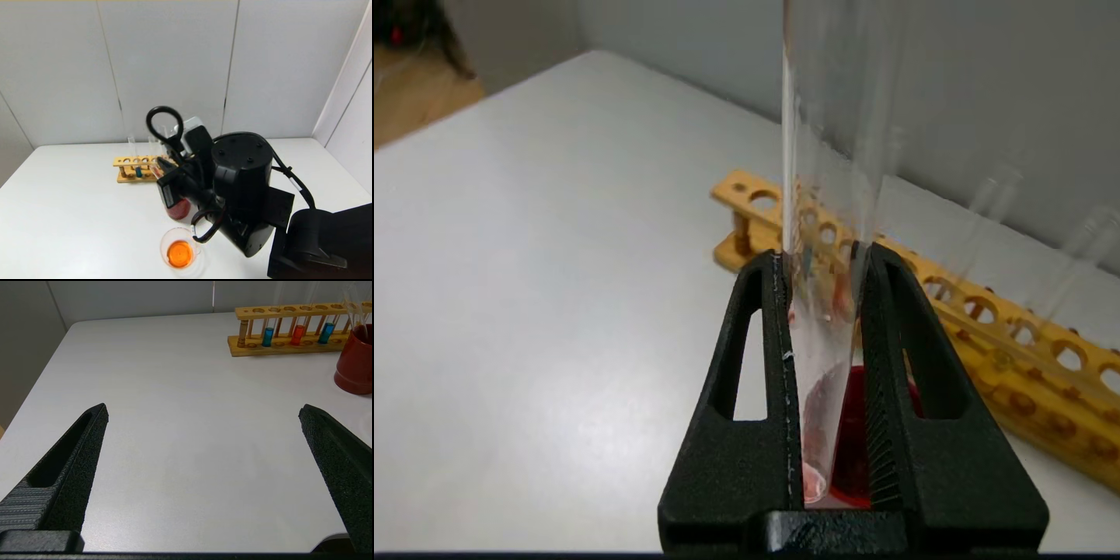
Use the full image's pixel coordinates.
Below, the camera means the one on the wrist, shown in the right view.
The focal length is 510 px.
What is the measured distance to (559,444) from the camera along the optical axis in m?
0.353

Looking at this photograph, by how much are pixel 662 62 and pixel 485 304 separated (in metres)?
0.411

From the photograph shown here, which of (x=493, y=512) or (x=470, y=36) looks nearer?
(x=493, y=512)

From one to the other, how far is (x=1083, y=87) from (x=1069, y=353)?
21.4 cm

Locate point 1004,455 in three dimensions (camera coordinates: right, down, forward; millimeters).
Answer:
(42, 29, 79)

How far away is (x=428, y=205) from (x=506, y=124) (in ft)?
0.480

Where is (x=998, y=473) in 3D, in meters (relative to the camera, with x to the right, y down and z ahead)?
(0.039, 0.030, 0.076)

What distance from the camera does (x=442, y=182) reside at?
0.530m

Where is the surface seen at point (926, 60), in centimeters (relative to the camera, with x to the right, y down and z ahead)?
(16.5, -20.1, 45.5)

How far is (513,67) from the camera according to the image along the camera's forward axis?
935 millimetres

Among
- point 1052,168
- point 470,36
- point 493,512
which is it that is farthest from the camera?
point 470,36

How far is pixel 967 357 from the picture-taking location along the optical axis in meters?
0.382

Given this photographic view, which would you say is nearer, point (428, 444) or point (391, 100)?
point (428, 444)

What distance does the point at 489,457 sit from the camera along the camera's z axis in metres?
0.345

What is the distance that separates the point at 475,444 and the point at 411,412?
0.054m

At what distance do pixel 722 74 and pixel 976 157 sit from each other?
0.321m

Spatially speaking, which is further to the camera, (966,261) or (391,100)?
(391,100)

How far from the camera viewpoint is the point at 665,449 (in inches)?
13.84

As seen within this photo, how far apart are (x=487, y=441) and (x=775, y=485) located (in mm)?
336

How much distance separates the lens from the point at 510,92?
64.6 cm

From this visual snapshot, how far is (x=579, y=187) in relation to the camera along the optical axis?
53.0cm

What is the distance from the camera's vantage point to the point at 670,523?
0.247 feet

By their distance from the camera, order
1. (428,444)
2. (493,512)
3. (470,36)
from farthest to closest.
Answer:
(470,36) > (428,444) > (493,512)
